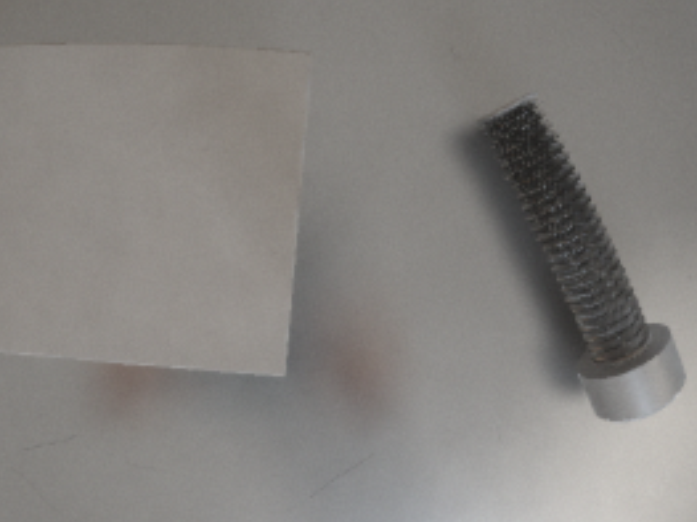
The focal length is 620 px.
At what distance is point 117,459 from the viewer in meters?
0.134

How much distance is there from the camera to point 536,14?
14.5 cm

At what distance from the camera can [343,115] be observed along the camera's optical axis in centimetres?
13.9

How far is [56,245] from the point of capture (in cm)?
9.8

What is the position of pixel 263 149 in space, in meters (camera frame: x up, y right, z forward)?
(0.019, -0.014, 0.102)

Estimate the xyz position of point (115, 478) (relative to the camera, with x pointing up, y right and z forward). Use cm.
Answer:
(-5.1, -5.5, 13.4)

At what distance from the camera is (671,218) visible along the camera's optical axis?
15.1 cm

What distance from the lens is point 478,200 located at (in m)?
0.144

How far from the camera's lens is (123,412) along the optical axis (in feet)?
0.440

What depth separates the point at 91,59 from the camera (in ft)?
0.322
